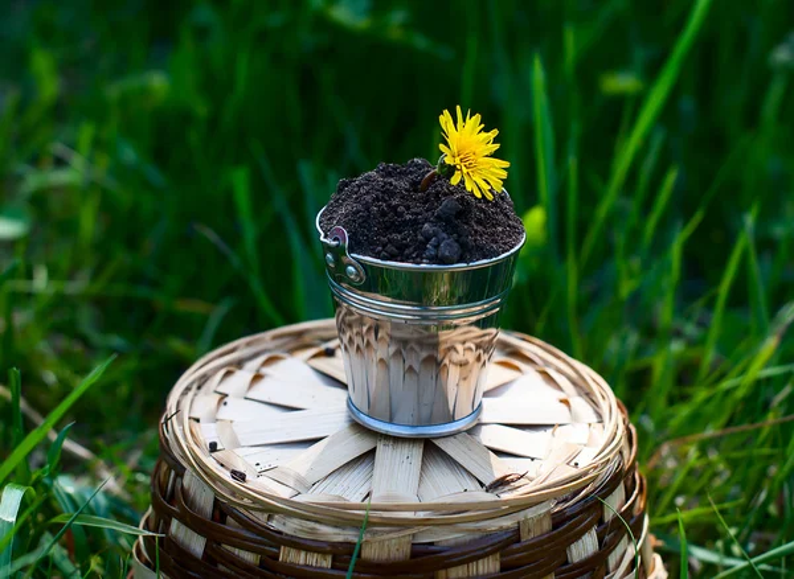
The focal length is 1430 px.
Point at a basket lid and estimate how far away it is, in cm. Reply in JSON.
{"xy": [385, 479], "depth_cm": 50.6}
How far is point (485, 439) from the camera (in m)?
0.533
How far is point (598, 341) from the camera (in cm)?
74.1
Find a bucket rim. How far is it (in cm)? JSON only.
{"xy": [424, 266], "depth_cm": 49.1}
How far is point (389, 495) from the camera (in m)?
0.496
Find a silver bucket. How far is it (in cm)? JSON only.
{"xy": [414, 337], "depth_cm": 51.5}
